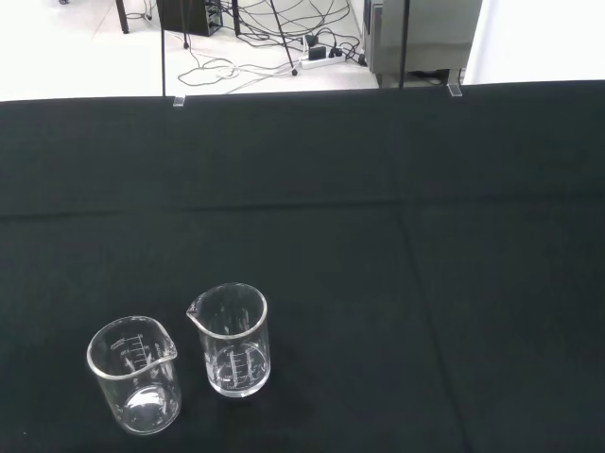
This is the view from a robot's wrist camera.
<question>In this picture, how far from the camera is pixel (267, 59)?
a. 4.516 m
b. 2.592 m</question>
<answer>b</answer>
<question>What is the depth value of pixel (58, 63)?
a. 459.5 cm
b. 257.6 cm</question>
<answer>b</answer>
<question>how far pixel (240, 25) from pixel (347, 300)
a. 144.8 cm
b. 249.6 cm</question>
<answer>b</answer>
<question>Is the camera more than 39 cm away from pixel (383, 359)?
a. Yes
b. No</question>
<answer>a</answer>
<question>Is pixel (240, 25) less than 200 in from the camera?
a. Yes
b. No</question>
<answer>a</answer>
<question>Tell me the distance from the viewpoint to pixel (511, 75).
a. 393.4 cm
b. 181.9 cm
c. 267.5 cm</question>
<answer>b</answer>
